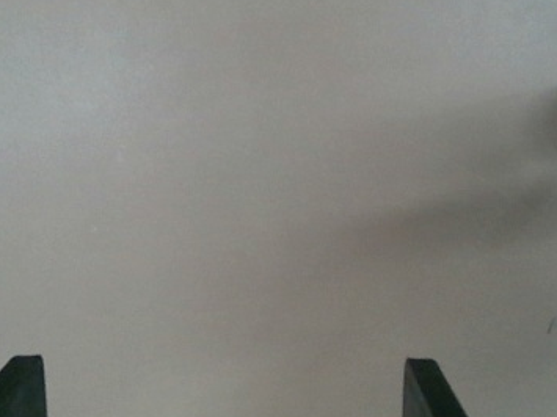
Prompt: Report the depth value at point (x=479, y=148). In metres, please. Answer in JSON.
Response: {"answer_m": 0.635}

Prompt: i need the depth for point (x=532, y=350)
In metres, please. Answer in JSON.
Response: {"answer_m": 0.675}

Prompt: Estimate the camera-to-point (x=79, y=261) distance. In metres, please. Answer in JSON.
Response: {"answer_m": 0.642}

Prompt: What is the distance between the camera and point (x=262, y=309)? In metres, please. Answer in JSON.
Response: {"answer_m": 0.657}

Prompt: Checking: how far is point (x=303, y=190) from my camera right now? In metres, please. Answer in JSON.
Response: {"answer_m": 0.637}

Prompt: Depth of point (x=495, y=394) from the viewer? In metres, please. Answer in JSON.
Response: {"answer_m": 0.682}

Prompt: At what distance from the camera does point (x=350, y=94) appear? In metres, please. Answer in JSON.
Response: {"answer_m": 0.622}

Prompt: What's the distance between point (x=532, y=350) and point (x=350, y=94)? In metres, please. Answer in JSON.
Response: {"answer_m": 0.341}

